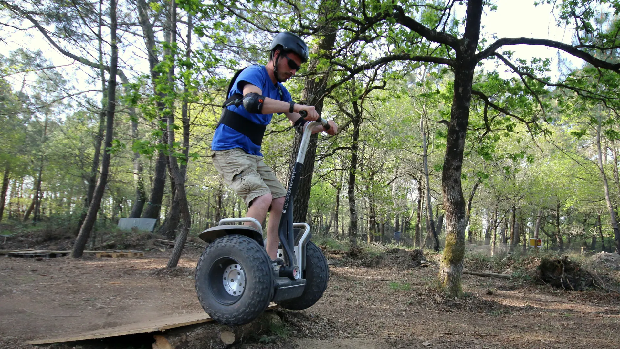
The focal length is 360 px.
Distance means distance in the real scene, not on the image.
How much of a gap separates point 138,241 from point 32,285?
7663 millimetres

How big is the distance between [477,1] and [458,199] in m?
3.81

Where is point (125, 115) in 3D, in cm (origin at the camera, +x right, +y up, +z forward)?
(-625, 198, 1203)

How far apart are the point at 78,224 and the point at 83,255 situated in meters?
3.60

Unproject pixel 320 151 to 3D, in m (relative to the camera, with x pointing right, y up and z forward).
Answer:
(0.37, 0.79, 11.98)

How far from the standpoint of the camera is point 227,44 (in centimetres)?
662

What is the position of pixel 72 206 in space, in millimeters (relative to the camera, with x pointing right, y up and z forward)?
(-12753, -1724, 19078)

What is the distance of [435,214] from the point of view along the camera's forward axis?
3925cm

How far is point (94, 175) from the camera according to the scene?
1485cm

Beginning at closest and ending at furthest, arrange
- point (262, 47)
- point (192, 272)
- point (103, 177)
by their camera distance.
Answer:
point (262, 47) < point (192, 272) < point (103, 177)

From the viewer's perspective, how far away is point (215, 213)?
31.4 meters

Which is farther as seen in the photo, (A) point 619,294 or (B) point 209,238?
(A) point 619,294

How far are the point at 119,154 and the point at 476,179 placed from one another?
2073 centimetres

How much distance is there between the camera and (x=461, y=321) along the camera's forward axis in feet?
17.7

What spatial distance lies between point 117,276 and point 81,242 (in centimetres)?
389

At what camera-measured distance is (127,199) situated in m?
29.4

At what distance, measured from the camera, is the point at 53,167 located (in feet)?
71.7

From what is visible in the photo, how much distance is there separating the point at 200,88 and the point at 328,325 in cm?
433

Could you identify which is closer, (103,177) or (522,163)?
(103,177)

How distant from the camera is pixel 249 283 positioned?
7.62 ft

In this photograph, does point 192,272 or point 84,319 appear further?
point 192,272

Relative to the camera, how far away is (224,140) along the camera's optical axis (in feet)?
9.14

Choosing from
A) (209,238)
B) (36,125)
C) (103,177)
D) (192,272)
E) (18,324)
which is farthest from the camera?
(36,125)
